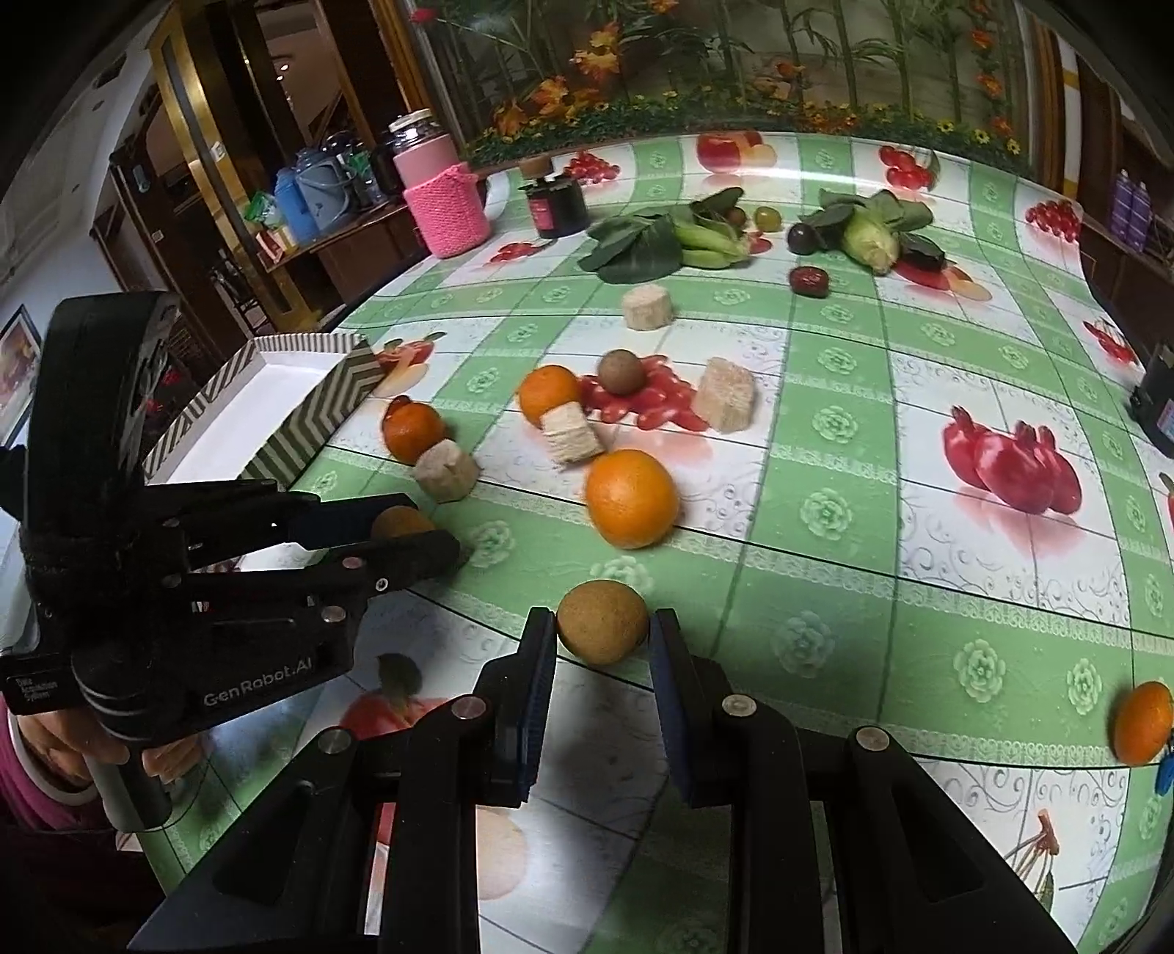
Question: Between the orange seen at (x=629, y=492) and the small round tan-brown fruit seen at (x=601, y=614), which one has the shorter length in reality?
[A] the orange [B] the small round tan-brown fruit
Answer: [B] the small round tan-brown fruit

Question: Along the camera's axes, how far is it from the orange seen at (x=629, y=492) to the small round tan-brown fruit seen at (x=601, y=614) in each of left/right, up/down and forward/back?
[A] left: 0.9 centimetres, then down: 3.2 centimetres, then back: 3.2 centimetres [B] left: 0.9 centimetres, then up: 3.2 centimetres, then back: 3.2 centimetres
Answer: [A] left: 0.9 centimetres, then down: 3.2 centimetres, then back: 3.2 centimetres

